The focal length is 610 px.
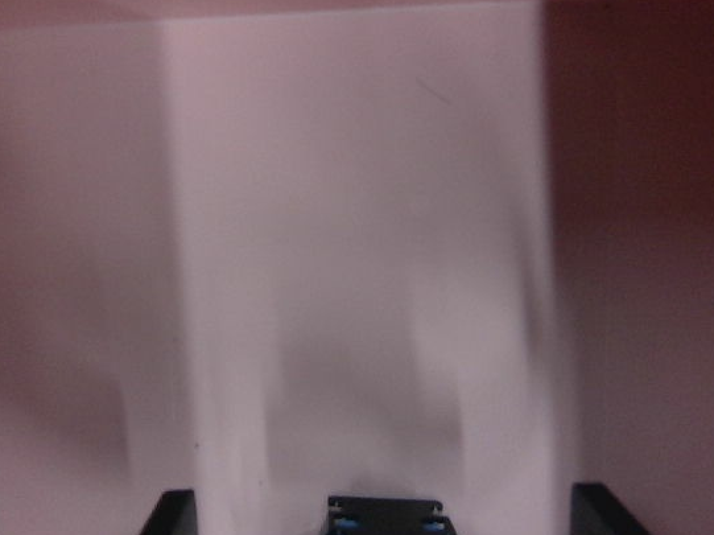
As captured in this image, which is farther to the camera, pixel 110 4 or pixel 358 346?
pixel 358 346

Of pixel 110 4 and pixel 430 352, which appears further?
pixel 430 352

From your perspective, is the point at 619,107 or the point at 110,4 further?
the point at 619,107

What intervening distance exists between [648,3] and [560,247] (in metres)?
0.066

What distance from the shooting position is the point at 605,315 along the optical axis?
0.168 meters

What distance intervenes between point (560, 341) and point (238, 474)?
0.095 meters

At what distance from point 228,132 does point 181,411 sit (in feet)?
0.247

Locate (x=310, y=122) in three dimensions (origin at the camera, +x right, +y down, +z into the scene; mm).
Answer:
(-12, -37, 158)

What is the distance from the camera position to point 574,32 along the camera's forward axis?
16.0 centimetres

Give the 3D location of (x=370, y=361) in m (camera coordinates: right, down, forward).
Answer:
(0.004, 0.025, 0.165)

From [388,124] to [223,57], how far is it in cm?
4.5

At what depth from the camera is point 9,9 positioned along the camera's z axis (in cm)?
13.9

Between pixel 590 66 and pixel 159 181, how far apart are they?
115 millimetres

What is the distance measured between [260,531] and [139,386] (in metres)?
0.053

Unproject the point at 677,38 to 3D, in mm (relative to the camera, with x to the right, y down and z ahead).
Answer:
(82, -59, 161)

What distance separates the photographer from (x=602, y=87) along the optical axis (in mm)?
161

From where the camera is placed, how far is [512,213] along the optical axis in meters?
0.163

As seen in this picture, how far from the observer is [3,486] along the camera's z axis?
16.1 cm

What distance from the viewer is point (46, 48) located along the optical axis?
5.94 inches

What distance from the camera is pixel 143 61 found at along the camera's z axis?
15.4 cm

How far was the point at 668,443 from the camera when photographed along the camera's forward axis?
0.172 meters
